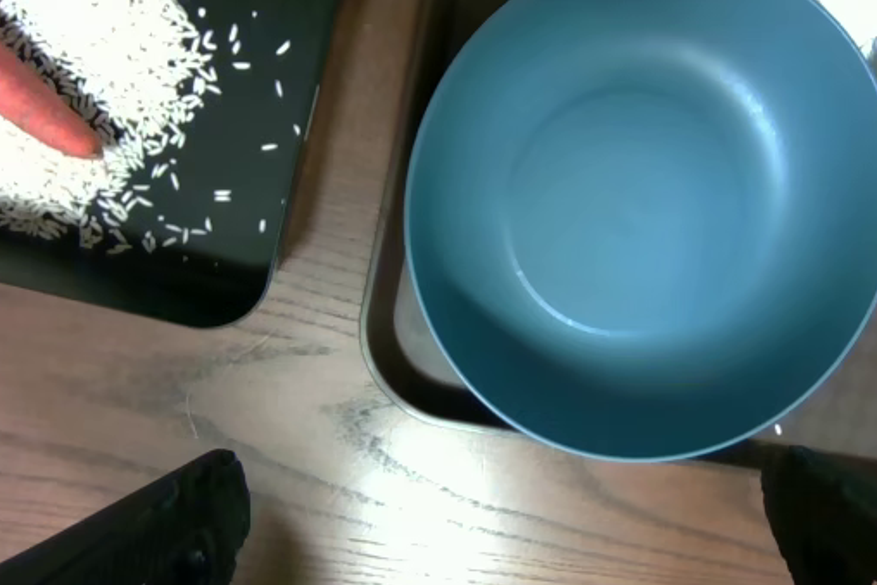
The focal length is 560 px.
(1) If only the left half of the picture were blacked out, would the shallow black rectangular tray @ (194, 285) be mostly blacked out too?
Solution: yes
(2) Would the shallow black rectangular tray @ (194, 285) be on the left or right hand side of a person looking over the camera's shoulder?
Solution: left
